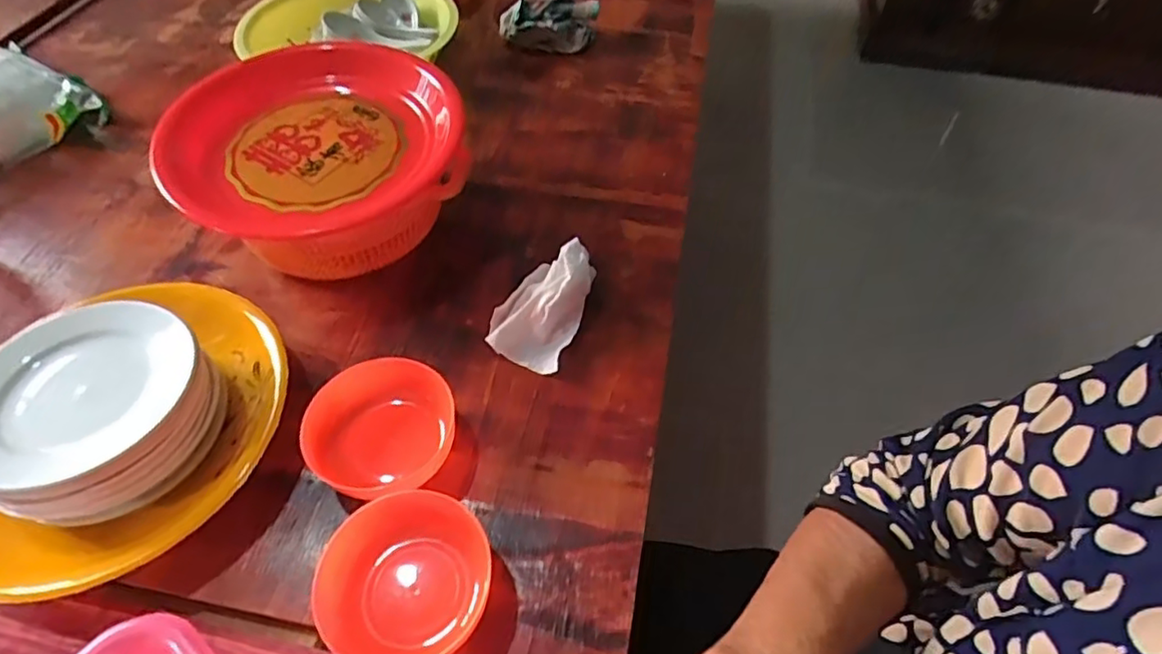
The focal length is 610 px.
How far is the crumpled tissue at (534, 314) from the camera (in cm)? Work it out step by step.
Edge pixels: (578, 238), (513, 363)
Real size ≈ 11.9 cm
Size in the image = √((578 − 513)² + (363 − 238)²) = 141 px
Distance from the camera = focal length × real size / size in the image = 610 × 11.9 / 141 = 51.5 cm
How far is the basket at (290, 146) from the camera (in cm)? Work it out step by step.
Edge pixels: (149, 160), (472, 160)
Real size ≈ 30.2 cm
Size in the image = 472 − 149 = 323 px
Distance from the camera = focal length × real size / size in the image = 610 × 30.2 / 323 = 57.0 cm
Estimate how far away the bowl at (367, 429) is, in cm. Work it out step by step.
Edge pixels: (299, 429), (455, 429)
Real size ≈ 11.3 cm
Size in the image = 455 − 299 = 156 px
Distance from the camera = focal length × real size / size in the image = 610 × 11.3 / 156 = 44.2 cm
